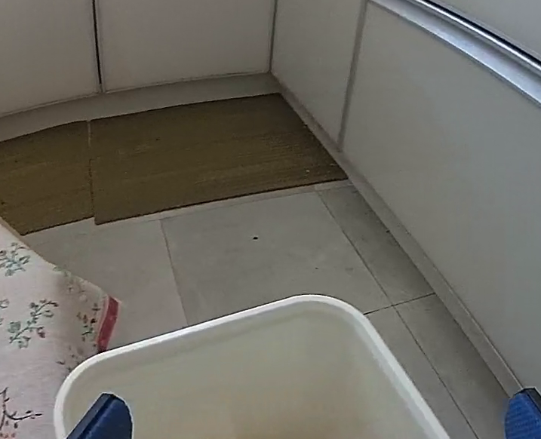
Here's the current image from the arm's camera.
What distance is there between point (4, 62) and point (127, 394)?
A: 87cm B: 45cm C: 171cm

A

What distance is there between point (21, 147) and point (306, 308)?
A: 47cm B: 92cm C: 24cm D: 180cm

B

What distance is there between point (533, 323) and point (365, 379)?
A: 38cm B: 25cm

B

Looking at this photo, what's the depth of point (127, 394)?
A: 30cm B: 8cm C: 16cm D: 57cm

A

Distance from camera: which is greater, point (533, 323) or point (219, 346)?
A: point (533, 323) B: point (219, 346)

A

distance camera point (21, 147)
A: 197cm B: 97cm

B

